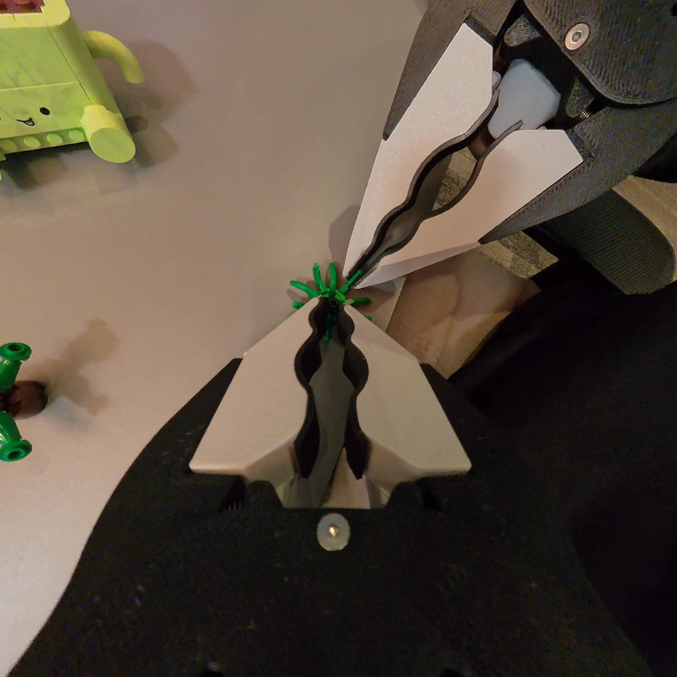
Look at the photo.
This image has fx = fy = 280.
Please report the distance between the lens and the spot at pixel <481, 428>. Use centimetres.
It's 7.4 centimetres away.
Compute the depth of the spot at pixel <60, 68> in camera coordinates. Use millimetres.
It's about 103 millimetres away.
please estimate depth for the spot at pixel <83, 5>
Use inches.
5.5 inches.
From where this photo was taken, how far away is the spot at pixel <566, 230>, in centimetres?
Maybe 24.9 centimetres.
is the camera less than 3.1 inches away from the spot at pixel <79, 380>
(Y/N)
N
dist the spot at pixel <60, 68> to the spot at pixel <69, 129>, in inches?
Around 0.9 inches.
